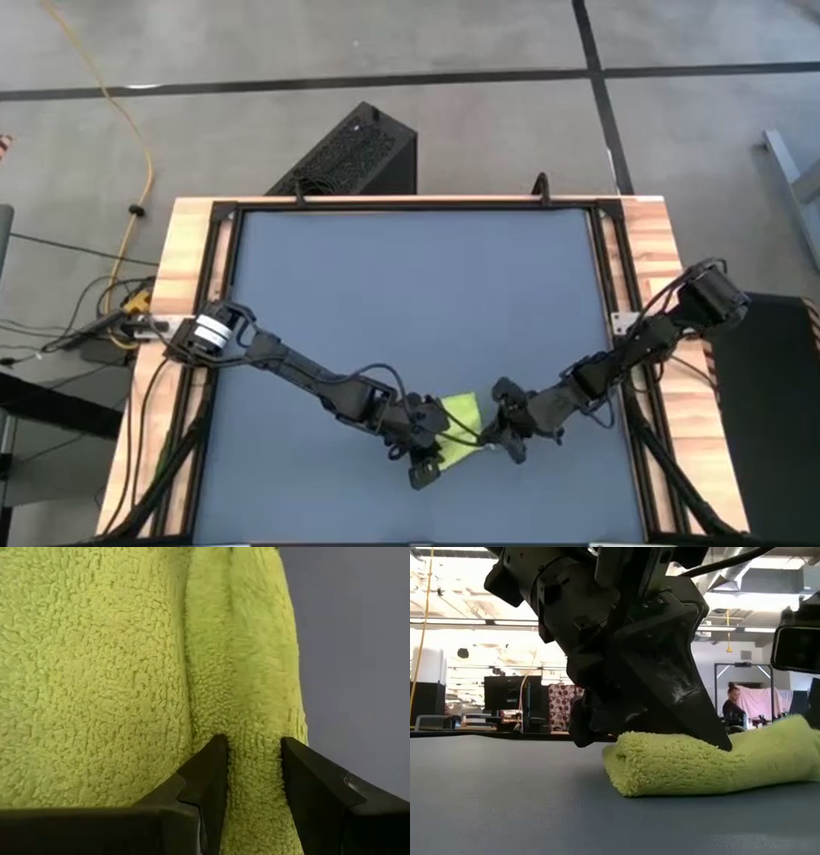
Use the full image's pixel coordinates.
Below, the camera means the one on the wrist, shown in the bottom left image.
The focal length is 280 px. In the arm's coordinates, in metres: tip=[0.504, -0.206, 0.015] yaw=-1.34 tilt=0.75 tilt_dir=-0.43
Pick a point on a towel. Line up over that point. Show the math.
Towel: pixel (251, 718)
Spot straight below the gripper: (253, 752)
Error right in the image: about -0.008 m
Error up in the image: about 0.011 m
Image right, in the arm's axes = (cos(yaw), sin(yaw)) = (cos(-1.34), sin(-1.34)) = (0.229, -0.973)
Image up, in the arm's axes = (-sin(yaw), cos(yaw)) = (0.973, 0.229)
Move = error right * image right + error up * image up = -0.008 * (0.229, -0.973) + 0.011 * (0.973, 0.229) = (0.009, 0.010) m
Target = tip + move = (0.504, -0.206) + (0.009, 0.010) = (0.513, -0.196) m
Distance to move = sqrt(0.009^2 + 0.010^2) = 0.013 m
Lined up to begin with (within 0.02 m)? 0.013 < 0.02, so yes
